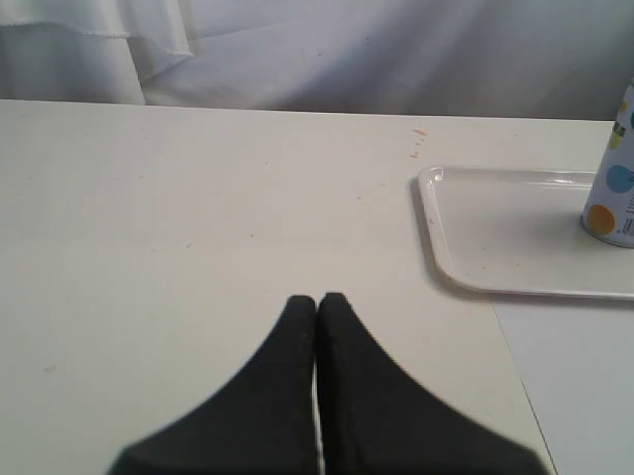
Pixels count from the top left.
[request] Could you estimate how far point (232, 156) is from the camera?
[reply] Approx. 593 millimetres
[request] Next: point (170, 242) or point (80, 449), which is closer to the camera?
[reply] Point (80, 449)
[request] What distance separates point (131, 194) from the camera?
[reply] Approx. 521 millimetres
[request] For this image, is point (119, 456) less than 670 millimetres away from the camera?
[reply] Yes
